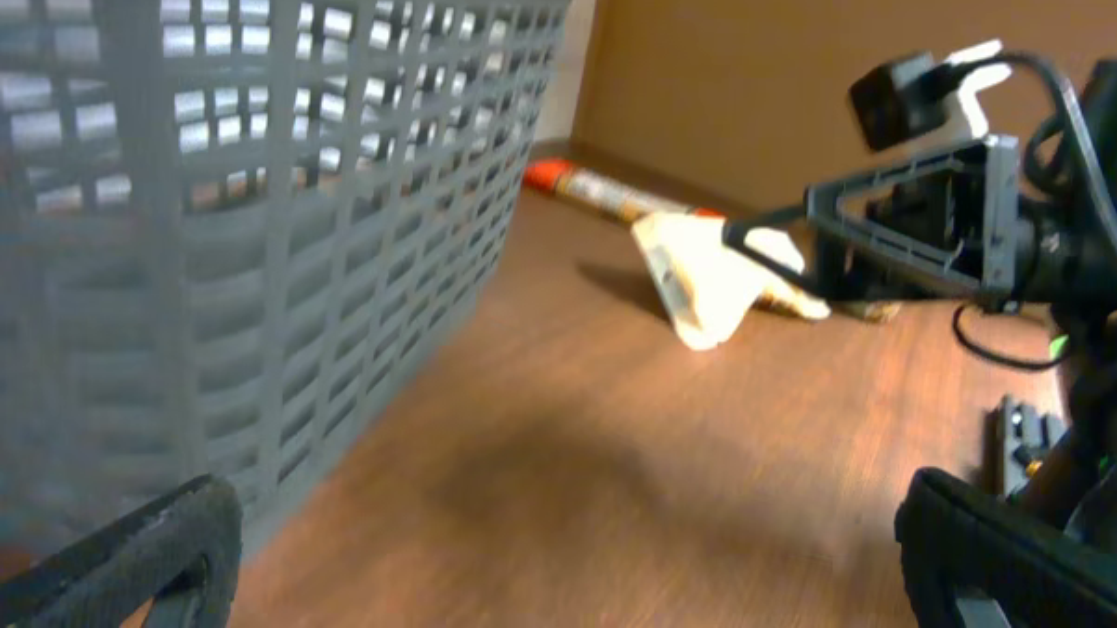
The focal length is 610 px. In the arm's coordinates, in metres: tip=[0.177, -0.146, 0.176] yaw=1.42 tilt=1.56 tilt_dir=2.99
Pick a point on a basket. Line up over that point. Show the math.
Basket: pixel (162, 301)
Going straight down, the gripper lands: below the image
Offset right in the image ~ -0.120 m
Offset up in the image ~ 0.081 m
Image right, in the arm's axes = (cos(yaw), sin(yaw)) = (cos(1.42), sin(1.42)) = (0.150, 0.989)
Image up, in the arm's axes = (-sin(yaw), cos(yaw)) = (-0.989, 0.150)
Move = offset right * image right + offset up * image up = -0.120 * (0.150, 0.989) + 0.081 * (-0.989, 0.150) = (-0.098, -0.107) m
New position = tip + move = (0.177, -0.146) + (-0.098, -0.107) = (0.079, -0.253) m
Distance to move = sqrt((-0.098)**2 + (-0.107)**2) = 0.145 m
Lined up to begin with (within 0.02 m)? 0.145 >= 0.02, so no
